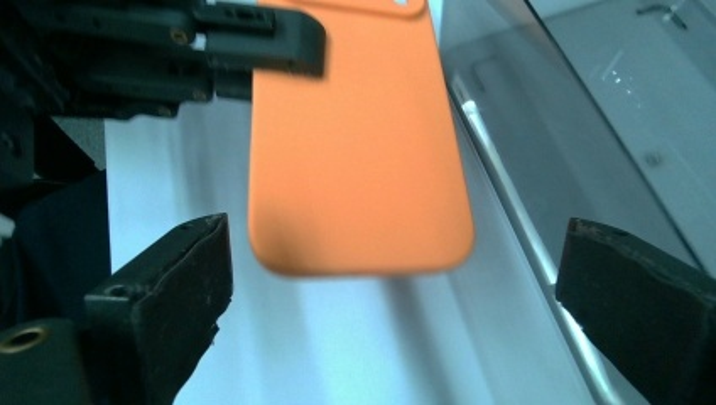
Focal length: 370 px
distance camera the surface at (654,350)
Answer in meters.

0.068 m

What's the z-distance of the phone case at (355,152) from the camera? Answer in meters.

0.121 m

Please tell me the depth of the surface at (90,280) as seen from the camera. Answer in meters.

0.306 m

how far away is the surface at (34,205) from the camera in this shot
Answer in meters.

0.337 m

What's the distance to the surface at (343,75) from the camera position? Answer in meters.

0.131 m

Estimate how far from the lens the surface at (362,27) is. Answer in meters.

0.139 m

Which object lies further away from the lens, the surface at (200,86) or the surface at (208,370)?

the surface at (208,370)

